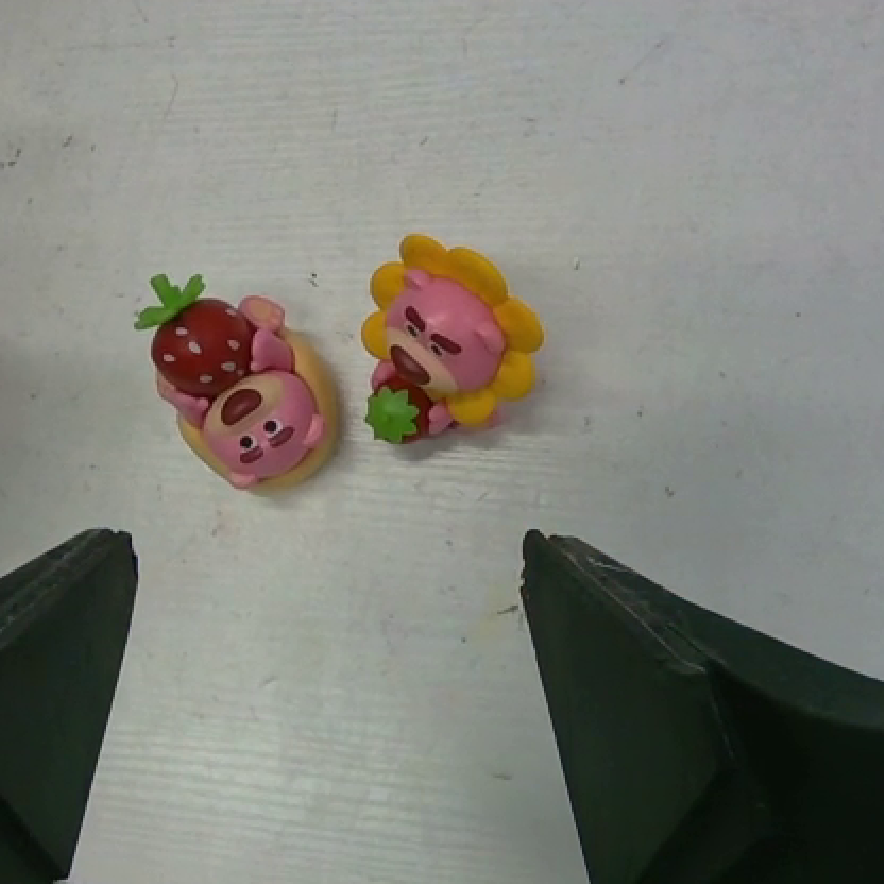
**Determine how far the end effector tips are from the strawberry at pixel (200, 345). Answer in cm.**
about 11.1 centimeters

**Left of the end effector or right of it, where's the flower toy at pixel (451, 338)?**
right

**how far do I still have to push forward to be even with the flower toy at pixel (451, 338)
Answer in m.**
about 0.081 meters

